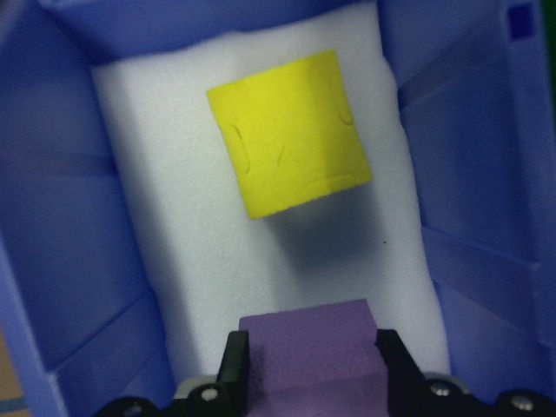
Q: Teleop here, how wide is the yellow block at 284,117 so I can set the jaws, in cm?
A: 6.2 cm.
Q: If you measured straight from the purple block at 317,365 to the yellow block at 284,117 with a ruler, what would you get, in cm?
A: 11.4 cm.
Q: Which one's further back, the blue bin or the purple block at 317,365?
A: The blue bin.
